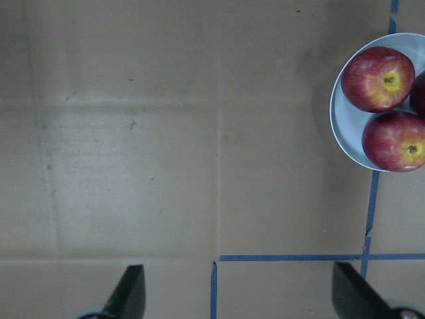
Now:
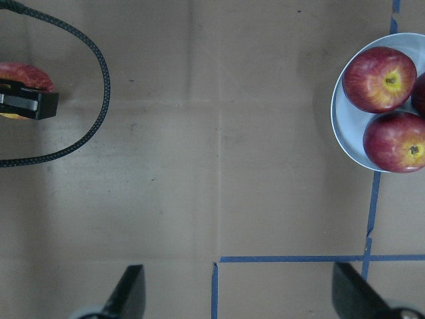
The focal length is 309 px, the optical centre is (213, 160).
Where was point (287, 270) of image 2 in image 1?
[286, 269]
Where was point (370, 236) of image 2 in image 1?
[369, 236]
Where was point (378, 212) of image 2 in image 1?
[377, 212]
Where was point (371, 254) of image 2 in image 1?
[370, 253]
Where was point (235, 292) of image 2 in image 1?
[234, 290]
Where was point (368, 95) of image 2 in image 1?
[367, 94]
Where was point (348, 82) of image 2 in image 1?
[347, 82]
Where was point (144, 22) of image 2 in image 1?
[144, 21]
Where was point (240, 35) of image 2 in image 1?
[240, 35]
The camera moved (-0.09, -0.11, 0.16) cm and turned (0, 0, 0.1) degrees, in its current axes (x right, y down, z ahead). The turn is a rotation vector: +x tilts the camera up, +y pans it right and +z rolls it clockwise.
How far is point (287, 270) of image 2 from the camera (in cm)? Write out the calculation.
In image 1: (286, 269)
Lens distortion: small
With the camera's turn undone = (286, 269) rotated by (0, 0, -0.1) degrees = (286, 269)
Parallax in x = 286 − 287 = -1 px, too small to triangulate
Estimated depth ≈ 48.1 cm
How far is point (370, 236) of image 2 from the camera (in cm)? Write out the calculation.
In image 1: (369, 236)
Lens distortion: small
With the camera's turn undone = (369, 236) rotated by (0, 0, -0.1) degrees = (369, 236)
Parallax in x = 369 − 370 = -1 px, too small to triangulate
Estimated depth ≈ 47.1 cm
